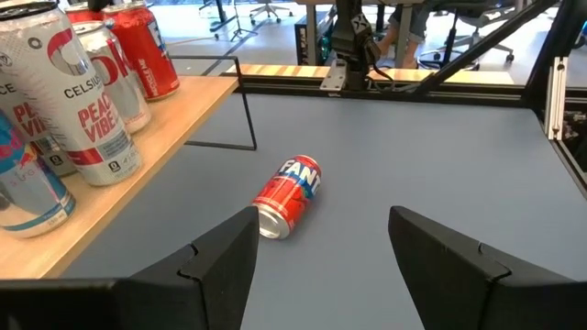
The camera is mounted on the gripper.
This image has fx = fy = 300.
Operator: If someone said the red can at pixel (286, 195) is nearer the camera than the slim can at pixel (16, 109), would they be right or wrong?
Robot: wrong
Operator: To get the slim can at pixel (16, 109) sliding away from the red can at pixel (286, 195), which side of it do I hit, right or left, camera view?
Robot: right
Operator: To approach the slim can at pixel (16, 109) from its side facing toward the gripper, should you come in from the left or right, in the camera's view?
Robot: right
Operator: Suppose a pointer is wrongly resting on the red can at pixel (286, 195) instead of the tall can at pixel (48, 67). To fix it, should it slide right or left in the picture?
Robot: left
